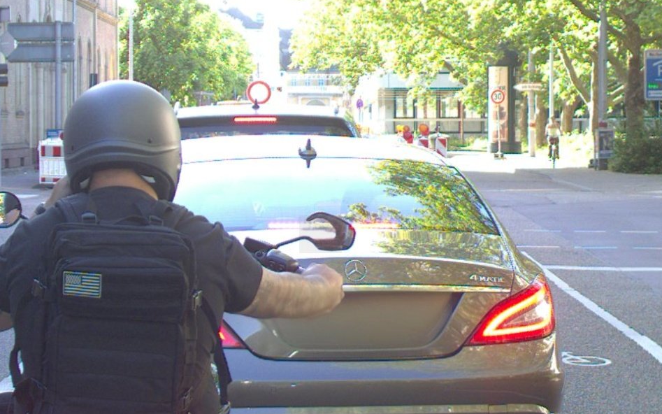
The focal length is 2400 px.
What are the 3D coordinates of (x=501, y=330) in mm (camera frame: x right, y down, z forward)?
(608, 437, 8555)

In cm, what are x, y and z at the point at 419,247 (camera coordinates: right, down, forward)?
(33, 15, 904)

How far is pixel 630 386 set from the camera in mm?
13732

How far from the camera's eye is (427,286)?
870 cm

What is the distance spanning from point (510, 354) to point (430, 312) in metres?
0.33

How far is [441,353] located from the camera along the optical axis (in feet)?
28.2

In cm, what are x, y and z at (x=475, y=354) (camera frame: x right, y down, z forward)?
(52, 53, 864)

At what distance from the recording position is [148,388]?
15.8ft

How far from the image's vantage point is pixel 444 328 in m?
8.62

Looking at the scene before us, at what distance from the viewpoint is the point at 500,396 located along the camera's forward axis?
863 cm

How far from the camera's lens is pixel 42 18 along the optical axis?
64661 mm

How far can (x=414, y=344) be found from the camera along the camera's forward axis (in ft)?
28.5

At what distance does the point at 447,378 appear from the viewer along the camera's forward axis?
8.68 metres

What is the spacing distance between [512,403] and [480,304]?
39cm
